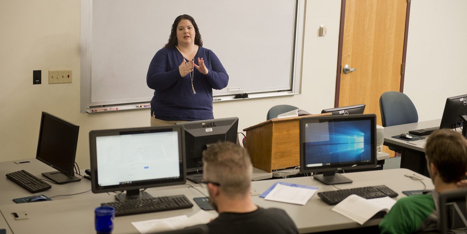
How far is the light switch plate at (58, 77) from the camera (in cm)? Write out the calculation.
Edges: (48, 77), (72, 76)
Actual span ~ 19.8 cm
Span in pixels = sqrt((72 - 48)**2 + (77 - 76)**2) = 24 px
Focal length ~ 510 px
Distance from the camera = focal length * actual span / span in pixels = 510 * 19.8 / 24 = 420.8 cm
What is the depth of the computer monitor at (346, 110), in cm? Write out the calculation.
Edges: (320, 112), (365, 107)
Actual span ~ 34.0 cm
Span in pixels = sqrt((365 - 320)**2 + (112 - 107)**2) = 45 px
Distance from the camera = focal length * actual span / span in pixels = 510 * 34.0 / 45 = 385.3 cm
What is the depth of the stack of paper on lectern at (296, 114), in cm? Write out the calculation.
Edges: (276, 117), (310, 112)
Actual span ~ 23.9 cm
Span in pixels = sqrt((310 - 276)**2 + (117 - 112)**2) = 34 px
Distance from the camera = focal length * actual span / span in pixels = 510 * 23.9 / 34 = 358.5 cm
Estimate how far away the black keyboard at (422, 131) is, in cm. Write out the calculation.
Edges: (408, 133), (439, 128)
Actual span ~ 28.1 cm
Span in pixels = sqrt((439 - 408)**2 + (133 - 128)**2) = 31 px
Distance from the camera = focal length * actual span / span in pixels = 510 * 28.1 / 31 = 462.3 cm
